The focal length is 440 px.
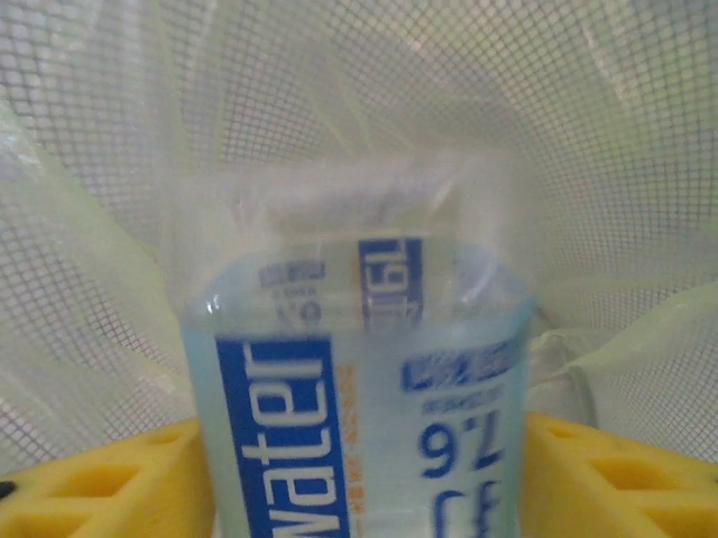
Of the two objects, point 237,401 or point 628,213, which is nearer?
point 237,401

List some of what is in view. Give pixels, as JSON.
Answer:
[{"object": "clear water bottle", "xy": [359, 380]}]

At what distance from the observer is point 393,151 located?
0.162 meters

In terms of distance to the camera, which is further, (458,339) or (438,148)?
(438,148)

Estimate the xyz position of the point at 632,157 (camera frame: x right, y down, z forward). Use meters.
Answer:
(0.085, -0.035, 0.135)

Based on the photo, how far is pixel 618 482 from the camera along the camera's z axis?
7.1 cm

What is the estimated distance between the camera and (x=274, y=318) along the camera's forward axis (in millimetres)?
62

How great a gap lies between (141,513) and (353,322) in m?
0.040

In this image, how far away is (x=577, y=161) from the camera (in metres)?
0.150

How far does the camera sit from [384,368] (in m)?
0.062

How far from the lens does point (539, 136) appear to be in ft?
0.492

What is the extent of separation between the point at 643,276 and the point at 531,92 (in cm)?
8.4

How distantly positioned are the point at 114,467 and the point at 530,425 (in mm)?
73

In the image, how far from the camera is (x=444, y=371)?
62 mm

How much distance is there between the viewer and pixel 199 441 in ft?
0.262

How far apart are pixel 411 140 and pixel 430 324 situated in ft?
0.371

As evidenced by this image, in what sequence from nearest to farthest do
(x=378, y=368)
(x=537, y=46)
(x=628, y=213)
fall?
(x=378, y=368)
(x=537, y=46)
(x=628, y=213)

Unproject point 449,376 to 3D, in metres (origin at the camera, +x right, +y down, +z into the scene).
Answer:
(0.013, 0.015, 0.062)
